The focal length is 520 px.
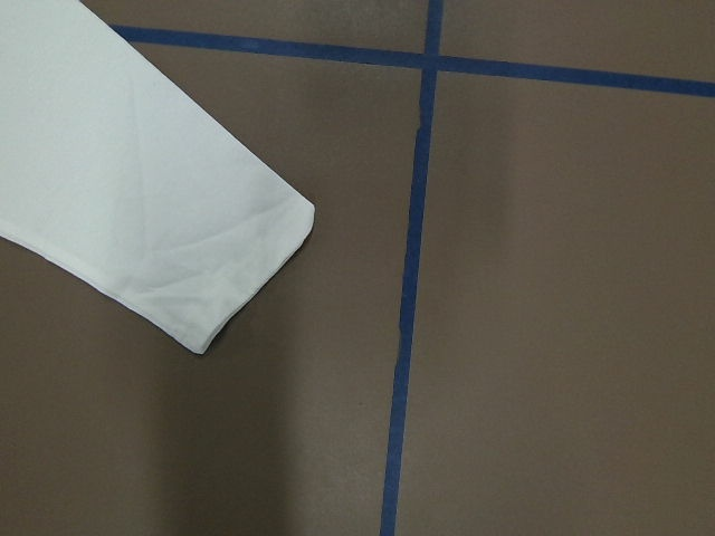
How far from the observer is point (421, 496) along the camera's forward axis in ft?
1.131

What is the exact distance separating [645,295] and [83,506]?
15.75 inches

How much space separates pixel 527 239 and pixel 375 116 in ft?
0.428

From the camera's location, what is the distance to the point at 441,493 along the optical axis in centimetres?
34.5

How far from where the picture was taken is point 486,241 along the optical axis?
345mm

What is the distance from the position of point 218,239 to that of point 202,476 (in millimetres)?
157

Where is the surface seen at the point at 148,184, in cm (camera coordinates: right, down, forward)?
(-13.8, -5.4, 33.9)

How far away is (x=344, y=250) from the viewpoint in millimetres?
343

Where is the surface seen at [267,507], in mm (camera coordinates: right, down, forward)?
(-61, 160, 343)

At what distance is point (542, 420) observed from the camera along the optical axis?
1.136 feet

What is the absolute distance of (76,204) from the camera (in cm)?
33.8

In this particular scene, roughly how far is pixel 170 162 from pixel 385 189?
0.143 m

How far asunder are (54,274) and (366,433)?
23.2 centimetres

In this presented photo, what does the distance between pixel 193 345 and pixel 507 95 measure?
26.6 centimetres

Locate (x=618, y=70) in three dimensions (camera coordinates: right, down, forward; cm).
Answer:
(17.4, -13.2, 34.7)

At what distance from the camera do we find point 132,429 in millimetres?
340

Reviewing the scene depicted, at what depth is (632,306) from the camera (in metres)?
0.348

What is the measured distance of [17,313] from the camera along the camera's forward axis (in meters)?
0.338
